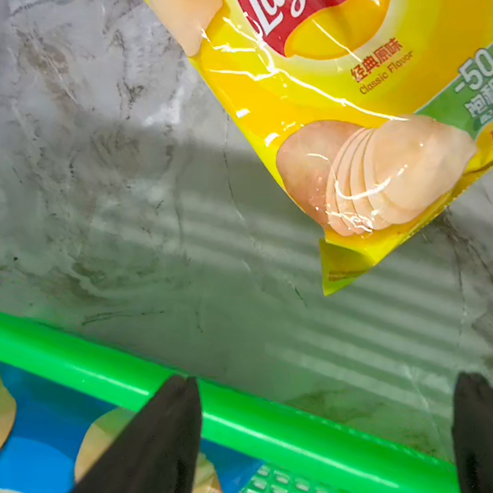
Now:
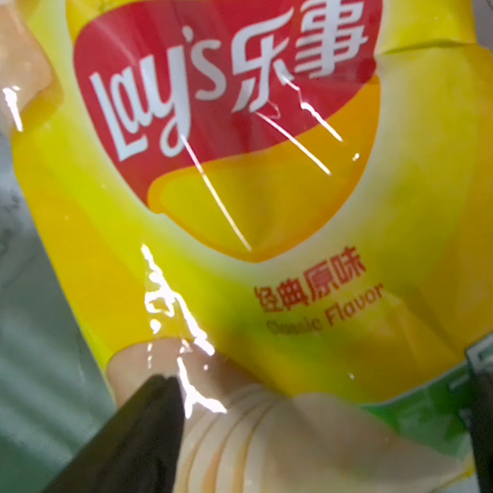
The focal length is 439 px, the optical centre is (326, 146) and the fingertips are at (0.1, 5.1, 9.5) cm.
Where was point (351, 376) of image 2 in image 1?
[405, 99]
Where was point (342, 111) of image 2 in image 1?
out of view
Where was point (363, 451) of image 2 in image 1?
[422, 135]
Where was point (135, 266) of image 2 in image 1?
[280, 93]
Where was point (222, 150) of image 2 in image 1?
[320, 6]
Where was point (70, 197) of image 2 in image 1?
[238, 69]
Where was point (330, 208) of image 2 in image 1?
[379, 20]
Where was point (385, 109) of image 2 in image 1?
out of view
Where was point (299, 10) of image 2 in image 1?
out of view
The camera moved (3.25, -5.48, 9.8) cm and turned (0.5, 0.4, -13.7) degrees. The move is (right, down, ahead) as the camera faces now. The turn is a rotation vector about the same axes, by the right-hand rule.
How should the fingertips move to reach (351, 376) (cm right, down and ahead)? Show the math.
Match in image 1: (405, 99)
Lens distortion: small, but non-square pixels can throw off triangulation
Estimated depth ≈ 9.4 cm
Right of the camera ≈ 0.5 cm
Down from the camera ≈ 4.6 cm
From the fingertips = (right, down, depth) - fingertips = (0.5, 4.6, 9.4) - (0.1, 5.1, 9.5) = (0.4, -0.5, -0.1) cm
If I closed now, would that point be between the fingertips? yes
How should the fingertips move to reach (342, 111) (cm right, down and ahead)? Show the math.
Match in image 1: out of view, so can't triangulate
Estimated depth ≈ 9.3 cm
Right of the camera = (x - centre x) · depth / focal length = (342 - 326) · 9.3 / 439 = 0.3 cm
Down from the camera = (y - centre y) · depth / focal length = (111 - 146) · 9.3 / 439 = -0.7 cm
From the fingertips = (right, down, depth) - fingertips = (0.3, -0.7, 9.3) - (0.1, 5.1, 9.5) = (0.2, -5.8, -0.2) cm
If I closed now, would that point be between the fingertips? no
